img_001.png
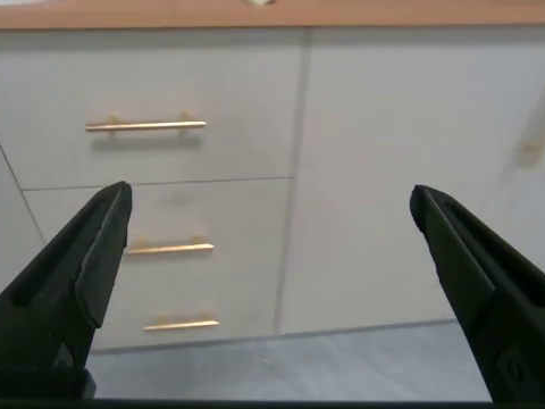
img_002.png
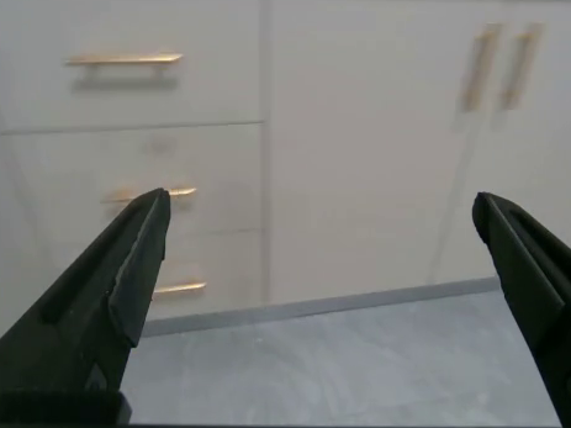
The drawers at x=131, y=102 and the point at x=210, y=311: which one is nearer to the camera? drawers at x=131, y=102
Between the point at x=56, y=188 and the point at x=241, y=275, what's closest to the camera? point at x=56, y=188
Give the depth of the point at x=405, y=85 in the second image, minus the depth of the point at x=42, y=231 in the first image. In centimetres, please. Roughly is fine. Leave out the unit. 11
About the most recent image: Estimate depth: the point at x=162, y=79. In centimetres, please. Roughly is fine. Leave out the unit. 61
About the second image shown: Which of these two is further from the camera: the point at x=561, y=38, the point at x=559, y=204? point at x=559, y=204
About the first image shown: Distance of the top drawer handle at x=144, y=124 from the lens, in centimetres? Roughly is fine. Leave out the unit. 48
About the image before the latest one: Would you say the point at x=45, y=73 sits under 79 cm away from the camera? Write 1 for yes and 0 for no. 1
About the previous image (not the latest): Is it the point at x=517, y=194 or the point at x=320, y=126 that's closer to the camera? point at x=320, y=126
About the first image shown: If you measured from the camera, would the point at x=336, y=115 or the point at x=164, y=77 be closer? point at x=164, y=77
